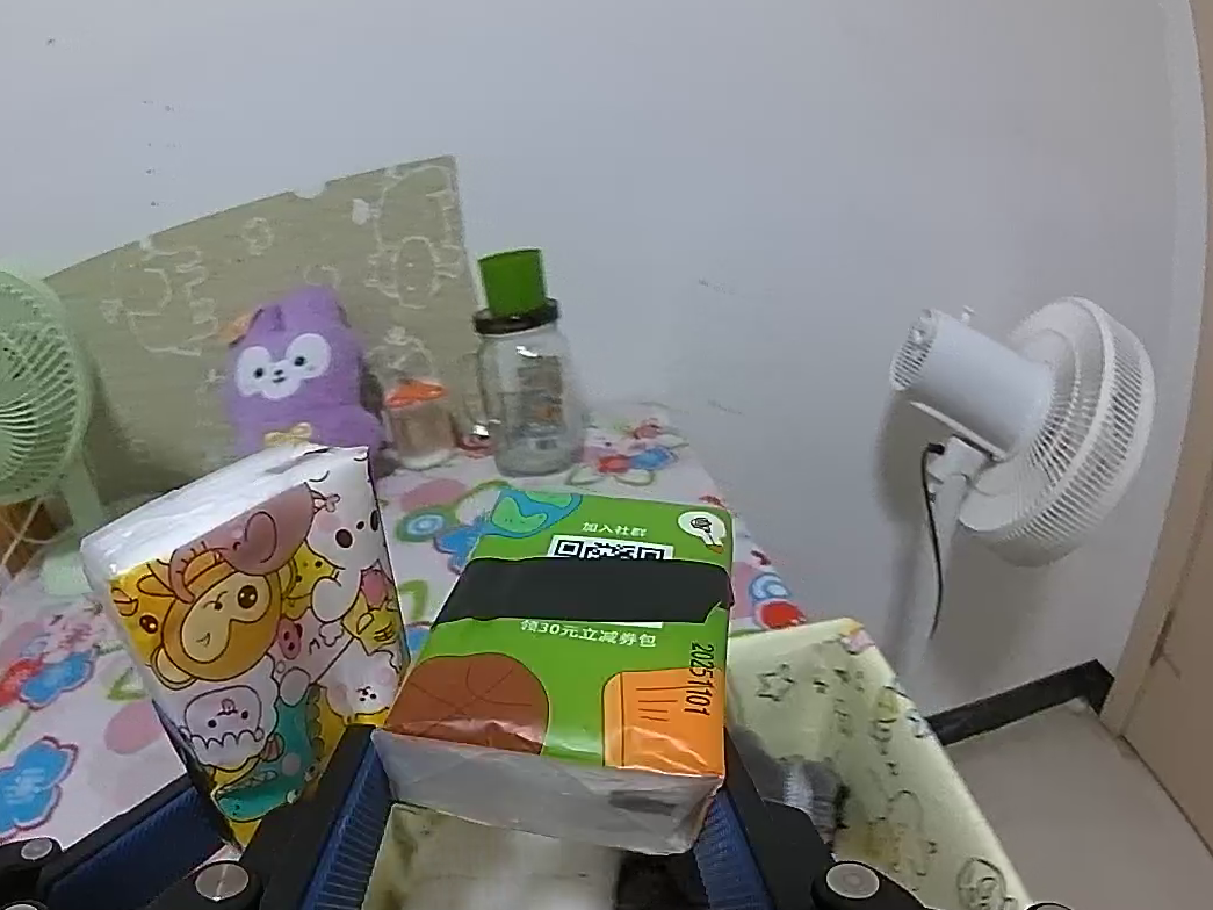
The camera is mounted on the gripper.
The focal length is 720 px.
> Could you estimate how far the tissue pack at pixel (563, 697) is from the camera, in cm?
The camera sees the tissue pack at pixel (563, 697) at a depth of 10.7 centimetres.
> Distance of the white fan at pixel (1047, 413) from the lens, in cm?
The white fan at pixel (1047, 413) is at a depth of 54.6 centimetres.
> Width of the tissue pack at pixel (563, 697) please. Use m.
Measured across, the tissue pack at pixel (563, 697) comes to 0.049 metres.
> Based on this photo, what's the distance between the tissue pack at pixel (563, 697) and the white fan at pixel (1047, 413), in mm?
The real-world distance between the tissue pack at pixel (563, 697) and the white fan at pixel (1047, 413) is approximately 675 millimetres.
